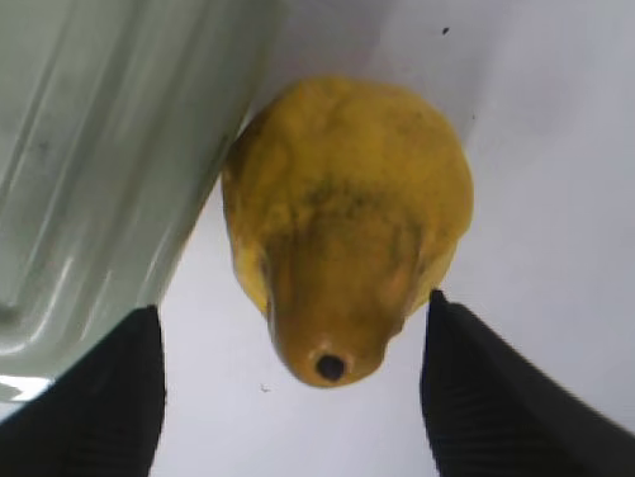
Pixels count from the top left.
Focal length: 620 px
Input: Where's the yellow pear relative to the claw, left or right?
Output: right
Input: How far ahead of the fingertips is the yellow pear, measured along the gripper's pointing direction in mm?
Output: 34
